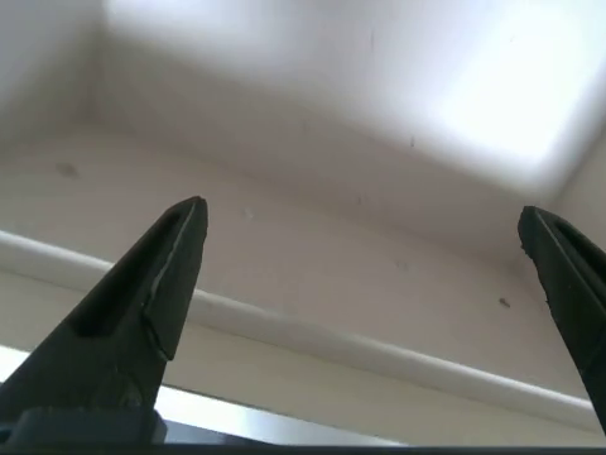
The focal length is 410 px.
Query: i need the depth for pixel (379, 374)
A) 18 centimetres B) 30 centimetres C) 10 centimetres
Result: A
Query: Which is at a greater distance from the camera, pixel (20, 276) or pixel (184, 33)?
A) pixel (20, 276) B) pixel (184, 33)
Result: B
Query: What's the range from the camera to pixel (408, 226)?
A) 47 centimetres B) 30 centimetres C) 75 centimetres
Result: B
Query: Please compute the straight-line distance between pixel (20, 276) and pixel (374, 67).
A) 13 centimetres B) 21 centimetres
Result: B
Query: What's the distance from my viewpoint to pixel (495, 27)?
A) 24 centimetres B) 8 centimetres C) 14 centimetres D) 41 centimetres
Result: A
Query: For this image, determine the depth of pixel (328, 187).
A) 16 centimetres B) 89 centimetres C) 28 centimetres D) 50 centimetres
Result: C
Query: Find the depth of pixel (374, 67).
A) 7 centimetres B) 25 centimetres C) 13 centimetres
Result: B
